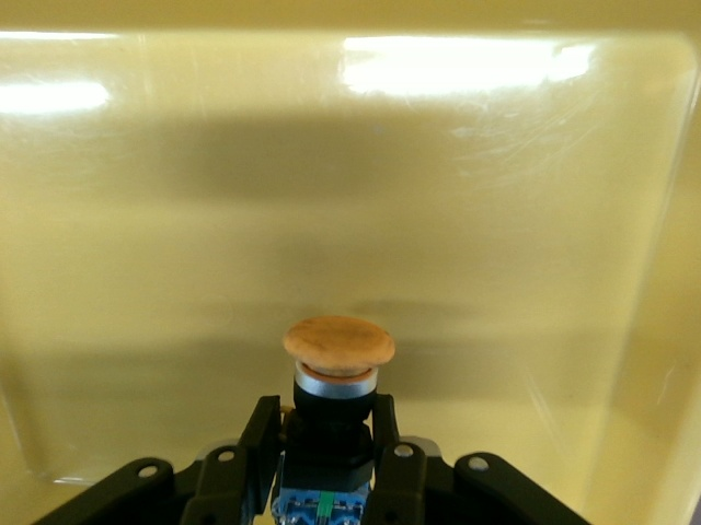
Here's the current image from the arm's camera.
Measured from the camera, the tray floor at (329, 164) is 16 cm away.
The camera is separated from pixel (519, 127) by 15 cm.
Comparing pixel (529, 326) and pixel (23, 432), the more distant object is pixel (23, 432).
